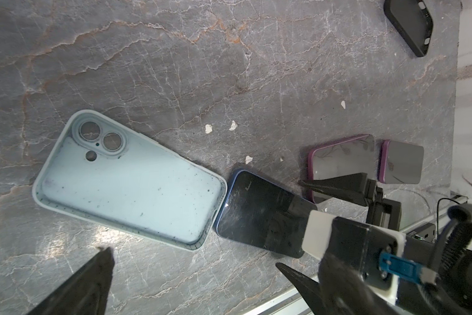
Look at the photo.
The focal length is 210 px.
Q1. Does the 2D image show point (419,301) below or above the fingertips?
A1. below

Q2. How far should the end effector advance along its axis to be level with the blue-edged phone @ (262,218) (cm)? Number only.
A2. 11.8

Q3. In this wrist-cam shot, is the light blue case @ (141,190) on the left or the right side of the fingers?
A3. left

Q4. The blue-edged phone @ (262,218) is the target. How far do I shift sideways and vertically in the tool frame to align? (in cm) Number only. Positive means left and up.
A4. -5.6, -9.5

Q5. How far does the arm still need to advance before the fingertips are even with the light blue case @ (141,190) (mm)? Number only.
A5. 89

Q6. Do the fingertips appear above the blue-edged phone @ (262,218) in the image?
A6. no

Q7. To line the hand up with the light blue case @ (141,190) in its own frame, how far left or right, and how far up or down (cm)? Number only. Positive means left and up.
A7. 6.5, -3.3

